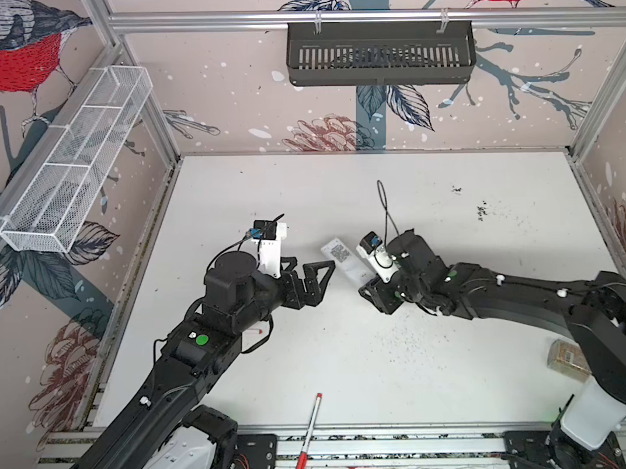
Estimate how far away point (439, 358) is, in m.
0.868
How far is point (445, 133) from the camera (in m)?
1.251
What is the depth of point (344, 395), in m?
0.819
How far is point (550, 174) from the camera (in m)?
1.198
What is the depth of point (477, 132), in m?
1.251
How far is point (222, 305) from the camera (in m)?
0.573
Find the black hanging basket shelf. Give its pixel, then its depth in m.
(319, 54), 0.977 m
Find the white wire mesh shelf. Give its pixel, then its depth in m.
(95, 122), 0.883 m
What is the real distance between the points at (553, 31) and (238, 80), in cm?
80.0
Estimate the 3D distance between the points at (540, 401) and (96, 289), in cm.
95.5
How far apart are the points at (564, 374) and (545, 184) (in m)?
0.525
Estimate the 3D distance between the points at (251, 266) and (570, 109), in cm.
100.7
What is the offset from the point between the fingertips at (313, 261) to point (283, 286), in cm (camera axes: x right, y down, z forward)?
-4.0, 2.4, -9.1
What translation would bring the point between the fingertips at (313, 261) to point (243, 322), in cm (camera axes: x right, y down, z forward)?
-8.8, 6.3, -15.4
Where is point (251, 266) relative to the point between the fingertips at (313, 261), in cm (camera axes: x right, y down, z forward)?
-7.1, -2.4, -17.9
